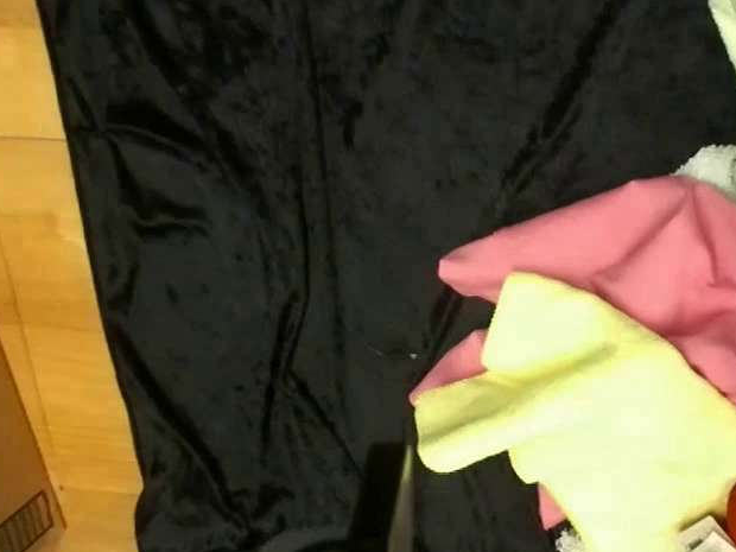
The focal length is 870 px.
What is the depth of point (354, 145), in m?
0.589
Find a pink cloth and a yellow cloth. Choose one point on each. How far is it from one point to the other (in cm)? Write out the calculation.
Pink cloth: at (654, 245), depth ≈ 47.7 cm
Yellow cloth: at (617, 431), depth ≈ 49.4 cm
Difference across the image ≈ 10.5 cm
Depth difference = 49.4 - 47.7 = 1.7 cm
Distance = √(difference across the image² + depth difference²) = √(10.5² + 1.7²) = 10.6 cm
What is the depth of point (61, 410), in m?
0.736
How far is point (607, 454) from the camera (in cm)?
51.7
